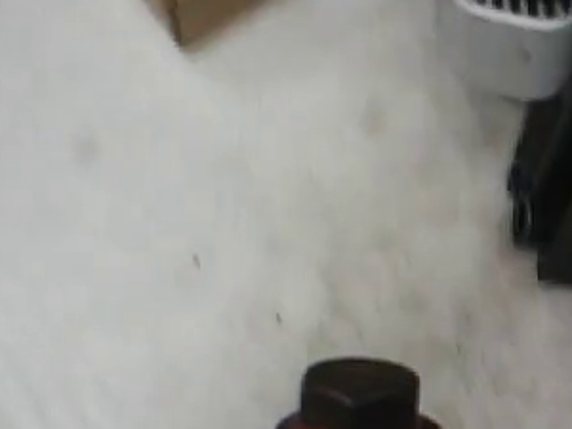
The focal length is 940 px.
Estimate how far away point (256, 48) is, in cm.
42.4
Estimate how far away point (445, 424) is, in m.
0.345
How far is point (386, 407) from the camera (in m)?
0.103
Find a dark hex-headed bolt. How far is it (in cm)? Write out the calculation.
Location: (357, 401)
Edges: (300, 406), (418, 406)
Span in the image = 418 − 300 = 118 px
Real span ≈ 1.3 cm
Depth = focal length × real span ÷ span in the image = 940 × 1.3 ÷ 118 = 10.4 cm
